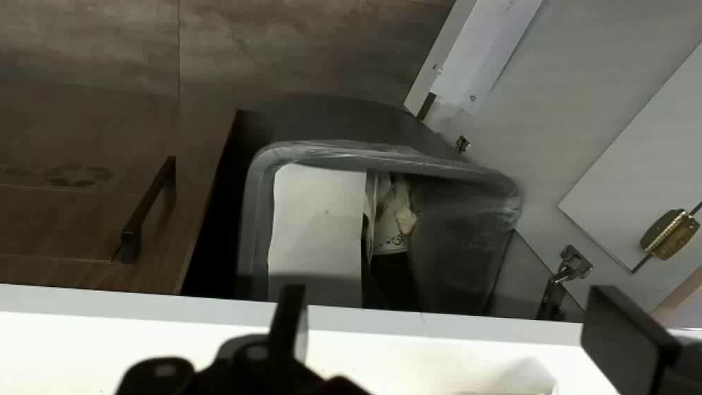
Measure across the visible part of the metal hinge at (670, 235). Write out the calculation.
True size ≈ 3.7 cm
Edges: (656, 221), (682, 247)
Apparent size = sqrt((682 - 656)^2 + (247 - 221)^2) = 37 px
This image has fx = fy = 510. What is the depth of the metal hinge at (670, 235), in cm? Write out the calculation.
Distance = focal length * true size / apparent size = 510 * 3.7 / 37 = 51.0 cm
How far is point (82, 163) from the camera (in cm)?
71.0
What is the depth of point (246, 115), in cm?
116.5
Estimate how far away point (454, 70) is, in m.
1.070
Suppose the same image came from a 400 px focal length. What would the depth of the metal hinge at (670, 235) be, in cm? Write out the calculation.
Distance = focal length * true size / apparent size = 400 * 3.7 / 37 = 40.0 cm
